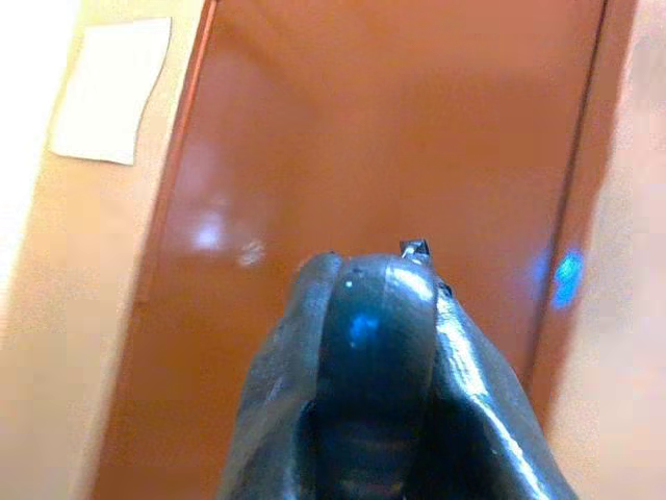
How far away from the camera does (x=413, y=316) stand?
58mm

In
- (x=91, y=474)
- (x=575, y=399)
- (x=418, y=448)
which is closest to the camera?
(x=418, y=448)

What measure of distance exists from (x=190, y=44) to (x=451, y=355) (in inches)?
42.52

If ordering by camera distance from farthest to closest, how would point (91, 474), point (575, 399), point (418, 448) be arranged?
point (91, 474) > point (575, 399) > point (418, 448)

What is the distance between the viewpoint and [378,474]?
5.9cm

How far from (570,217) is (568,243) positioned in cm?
3.9

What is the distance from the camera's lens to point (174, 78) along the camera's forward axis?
970 millimetres

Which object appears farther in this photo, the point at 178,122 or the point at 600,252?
the point at 178,122

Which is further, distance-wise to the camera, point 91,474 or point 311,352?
point 91,474

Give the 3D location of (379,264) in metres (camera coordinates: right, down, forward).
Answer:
(0.007, 0.003, 0.065)

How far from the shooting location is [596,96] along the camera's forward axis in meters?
0.63

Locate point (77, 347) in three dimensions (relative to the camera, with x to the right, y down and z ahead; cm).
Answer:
(-58.1, 23.4, 94.2)

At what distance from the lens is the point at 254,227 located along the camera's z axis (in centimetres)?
84.9

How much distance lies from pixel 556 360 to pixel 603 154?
30.2 cm

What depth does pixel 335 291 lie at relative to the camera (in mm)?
63

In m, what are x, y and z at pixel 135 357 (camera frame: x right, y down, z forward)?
(-0.425, 0.243, 0.891)

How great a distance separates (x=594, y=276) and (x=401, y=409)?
2.071 ft

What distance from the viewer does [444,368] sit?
61 mm

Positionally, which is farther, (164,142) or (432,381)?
(164,142)

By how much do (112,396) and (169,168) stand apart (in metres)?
0.51

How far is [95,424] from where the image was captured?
2.951 feet

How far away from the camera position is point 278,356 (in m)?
0.07
